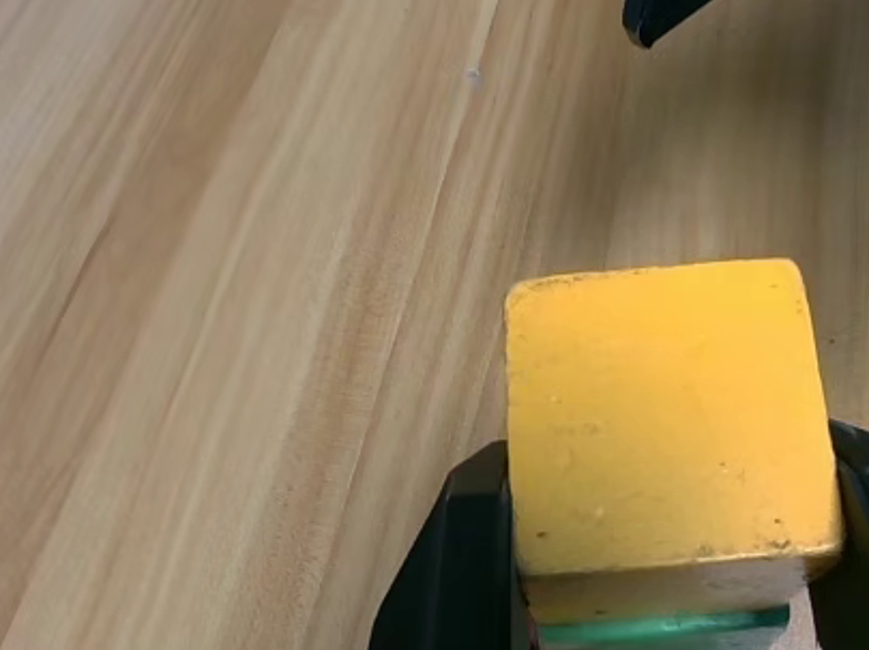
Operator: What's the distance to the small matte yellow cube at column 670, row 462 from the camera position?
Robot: around 0.106 meters
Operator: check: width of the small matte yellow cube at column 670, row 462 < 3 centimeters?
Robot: no
